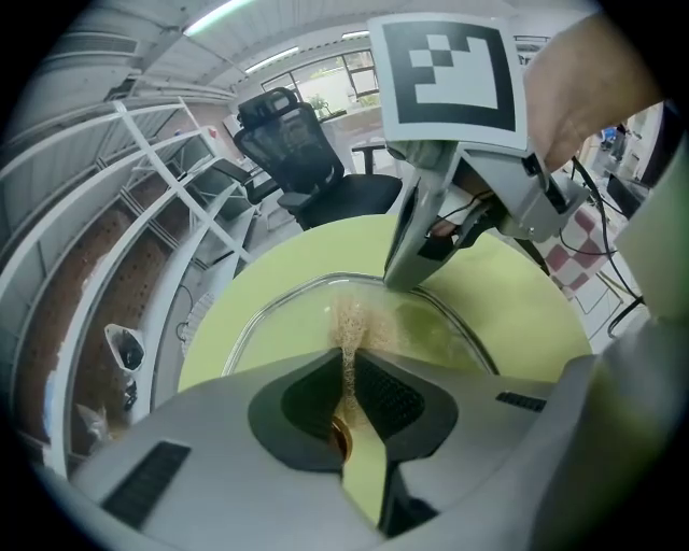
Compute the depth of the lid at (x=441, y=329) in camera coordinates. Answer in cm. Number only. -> 13.9
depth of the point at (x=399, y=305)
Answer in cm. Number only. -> 16.7
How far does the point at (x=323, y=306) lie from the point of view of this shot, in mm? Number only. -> 194
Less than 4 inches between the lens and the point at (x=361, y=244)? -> no
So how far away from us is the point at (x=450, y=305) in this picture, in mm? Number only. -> 149
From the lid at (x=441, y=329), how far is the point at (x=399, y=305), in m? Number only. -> 0.049
